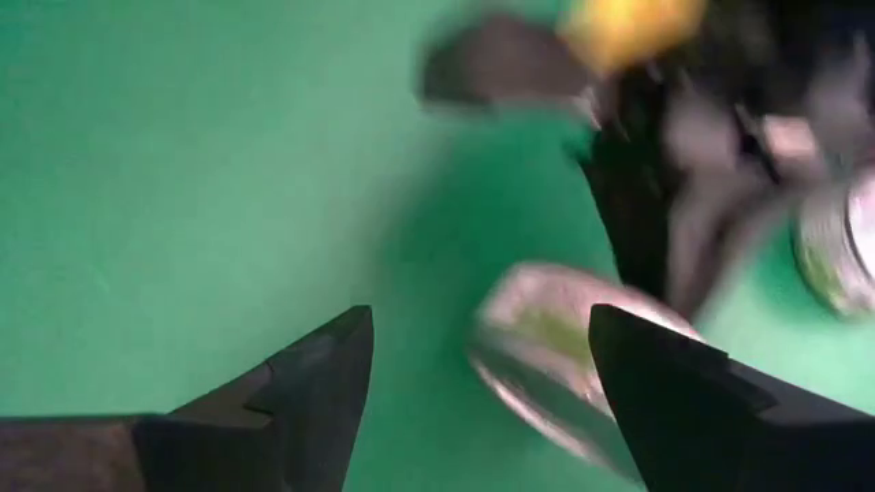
left or right the silver-lidded can at (x=834, y=245): right
axial distance tip to the silver-lidded can at (x=834, y=245): 14 cm
